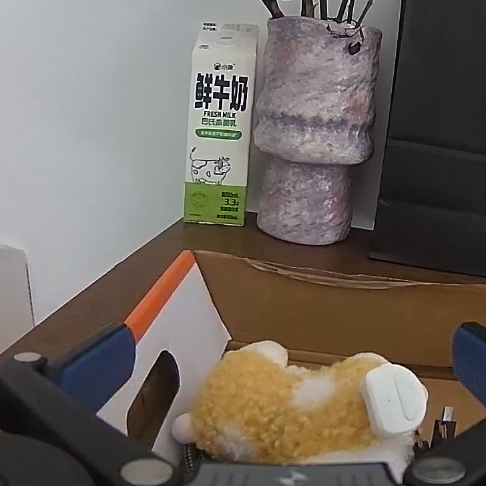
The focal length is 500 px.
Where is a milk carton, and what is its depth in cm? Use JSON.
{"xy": [225, 51], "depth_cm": 53.2}
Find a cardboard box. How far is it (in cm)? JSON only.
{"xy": [211, 304], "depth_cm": 31.8}
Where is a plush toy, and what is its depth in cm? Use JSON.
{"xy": [259, 409], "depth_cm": 19.0}
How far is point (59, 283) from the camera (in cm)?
78.7
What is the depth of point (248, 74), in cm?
53.8
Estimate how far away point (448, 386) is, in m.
0.31
